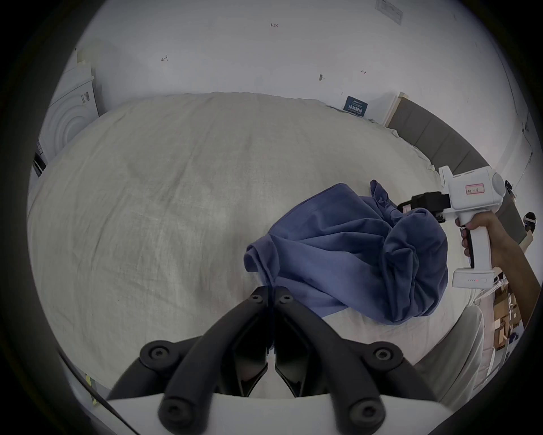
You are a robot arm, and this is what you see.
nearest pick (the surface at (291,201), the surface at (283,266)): the surface at (283,266)
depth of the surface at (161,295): 13.5 cm
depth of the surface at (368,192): 30.4 cm
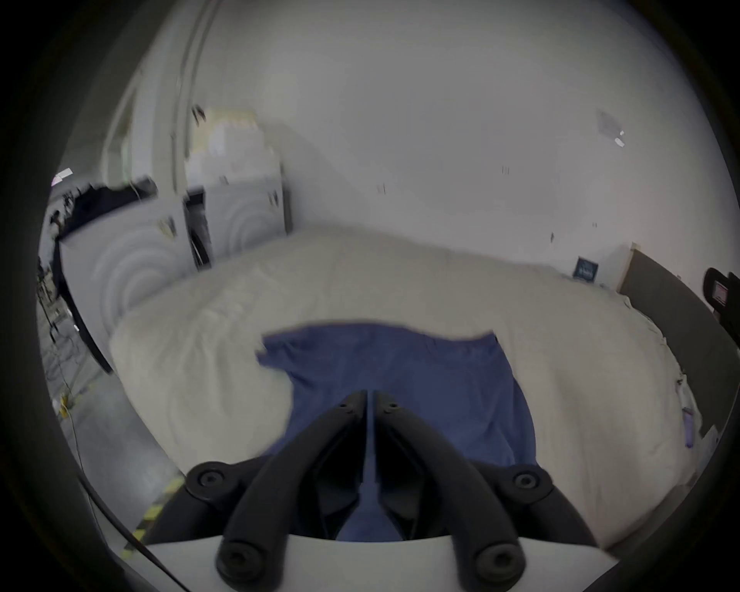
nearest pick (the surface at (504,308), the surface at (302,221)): the surface at (504,308)
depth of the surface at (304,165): 115.8 cm
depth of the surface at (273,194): 112.1 cm
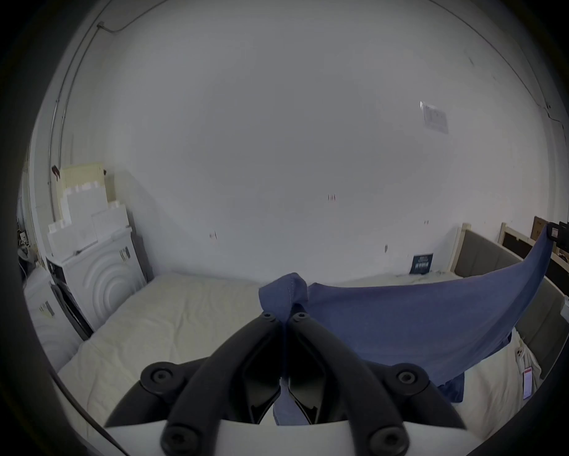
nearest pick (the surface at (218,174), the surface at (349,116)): the surface at (349,116)
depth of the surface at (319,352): 6.1 cm
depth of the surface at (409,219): 81.7 cm
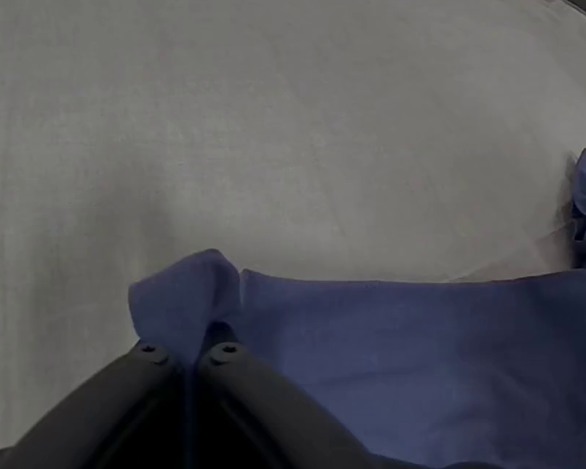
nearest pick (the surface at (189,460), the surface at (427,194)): the surface at (189,460)
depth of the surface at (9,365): 18.0 cm
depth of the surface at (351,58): 39.3 cm
